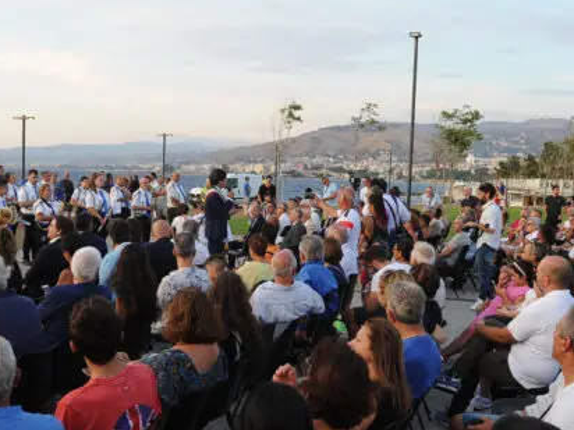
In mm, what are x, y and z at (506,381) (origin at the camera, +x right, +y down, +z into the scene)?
(1489, 1152, 4987)

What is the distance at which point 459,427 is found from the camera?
4690 mm

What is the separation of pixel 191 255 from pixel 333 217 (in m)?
5.70

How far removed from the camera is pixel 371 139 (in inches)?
1264

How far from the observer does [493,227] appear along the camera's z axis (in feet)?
32.2

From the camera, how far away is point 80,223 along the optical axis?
26.6 ft

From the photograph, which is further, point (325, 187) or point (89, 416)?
point (325, 187)

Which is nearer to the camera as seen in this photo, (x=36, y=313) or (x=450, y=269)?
(x=36, y=313)

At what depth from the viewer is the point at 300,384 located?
322cm

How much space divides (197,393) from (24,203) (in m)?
11.9

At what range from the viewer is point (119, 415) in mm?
3027

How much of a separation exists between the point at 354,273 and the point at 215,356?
13.8ft

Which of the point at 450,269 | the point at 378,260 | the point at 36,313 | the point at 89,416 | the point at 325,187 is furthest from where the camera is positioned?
the point at 325,187

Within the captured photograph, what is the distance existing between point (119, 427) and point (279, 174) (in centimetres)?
2236

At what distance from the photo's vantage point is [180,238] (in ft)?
20.2

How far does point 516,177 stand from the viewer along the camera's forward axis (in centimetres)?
4531

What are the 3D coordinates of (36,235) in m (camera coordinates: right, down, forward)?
(-4.76, 0.41, 13.21)

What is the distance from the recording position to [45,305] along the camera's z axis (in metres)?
4.68

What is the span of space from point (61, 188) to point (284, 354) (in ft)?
36.1

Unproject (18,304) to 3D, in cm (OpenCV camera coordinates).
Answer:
(-160, 53, 412)

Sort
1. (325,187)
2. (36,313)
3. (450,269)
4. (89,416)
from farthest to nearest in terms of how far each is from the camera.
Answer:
(325,187) > (450,269) > (36,313) > (89,416)

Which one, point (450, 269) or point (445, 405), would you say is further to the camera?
point (450, 269)

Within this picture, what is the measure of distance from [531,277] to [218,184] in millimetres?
6057
